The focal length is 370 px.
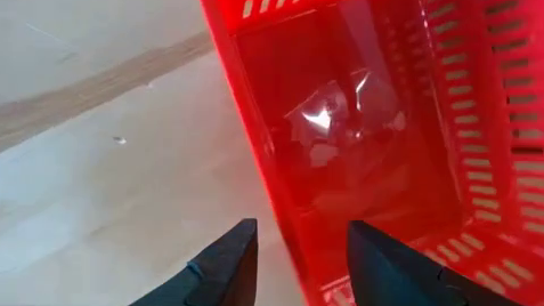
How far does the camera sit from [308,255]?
0.17m

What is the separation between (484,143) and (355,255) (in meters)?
0.10

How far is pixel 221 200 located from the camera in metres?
0.16

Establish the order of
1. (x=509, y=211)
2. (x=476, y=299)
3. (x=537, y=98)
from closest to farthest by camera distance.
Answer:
(x=476, y=299), (x=537, y=98), (x=509, y=211)

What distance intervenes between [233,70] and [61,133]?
8.8 centimetres

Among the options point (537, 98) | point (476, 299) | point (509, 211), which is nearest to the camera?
point (476, 299)

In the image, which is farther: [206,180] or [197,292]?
[206,180]

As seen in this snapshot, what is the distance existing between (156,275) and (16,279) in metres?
0.06

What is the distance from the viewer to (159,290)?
0.06 meters

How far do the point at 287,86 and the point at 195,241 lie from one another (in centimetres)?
7.9

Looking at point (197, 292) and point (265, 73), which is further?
point (265, 73)

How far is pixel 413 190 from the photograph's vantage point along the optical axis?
0.590 feet

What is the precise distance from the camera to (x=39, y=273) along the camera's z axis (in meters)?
0.15

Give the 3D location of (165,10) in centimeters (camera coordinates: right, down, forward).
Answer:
(-4.2, -5.6, 15.0)

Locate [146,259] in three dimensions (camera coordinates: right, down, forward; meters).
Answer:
(-0.054, 0.046, 0.158)

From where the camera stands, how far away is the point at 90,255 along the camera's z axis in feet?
0.50

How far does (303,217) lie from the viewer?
0.17 metres

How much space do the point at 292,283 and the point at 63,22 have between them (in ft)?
0.48

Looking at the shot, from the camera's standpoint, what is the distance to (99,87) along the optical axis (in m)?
0.15

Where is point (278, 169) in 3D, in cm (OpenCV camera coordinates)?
(0.3, 0.7, 16.5)

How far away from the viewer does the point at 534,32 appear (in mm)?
128

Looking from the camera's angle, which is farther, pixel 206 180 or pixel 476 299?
pixel 206 180
